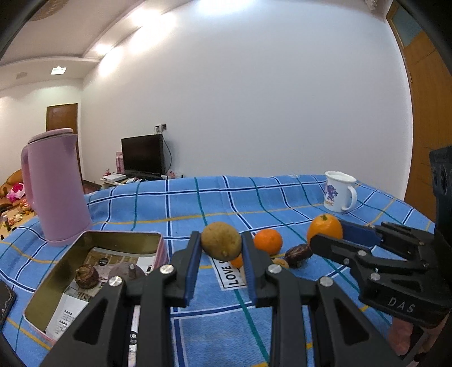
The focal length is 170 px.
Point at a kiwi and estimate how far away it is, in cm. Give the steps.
Location: (220, 240)
Edges: (203, 230), (240, 252)
Apparent size = sqrt((240 - 203)^2 + (252 - 230)^2) = 43 px
Actual size: about 2.8 cm
Depth = focal length * actual size / apparent size = 170 * 2.8 / 43 = 11.1 cm
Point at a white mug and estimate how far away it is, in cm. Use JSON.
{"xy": [339, 191], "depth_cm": 38.1}
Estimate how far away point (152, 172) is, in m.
1.849
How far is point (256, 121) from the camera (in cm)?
134.7
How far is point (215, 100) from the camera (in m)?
1.438
